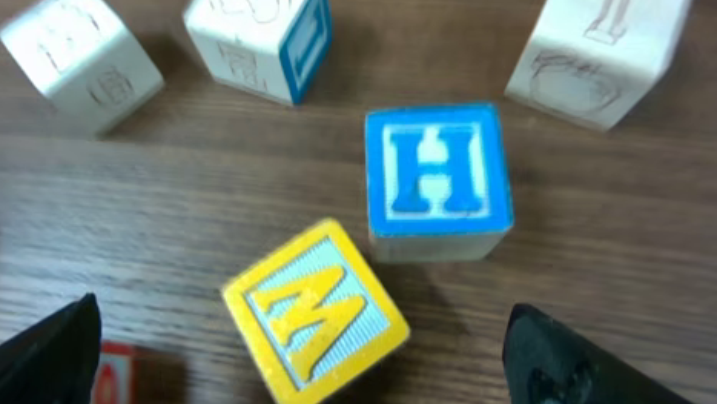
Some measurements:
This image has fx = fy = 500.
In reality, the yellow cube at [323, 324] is 3.1 centimeters wide.
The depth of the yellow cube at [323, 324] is 10.8 centimeters.
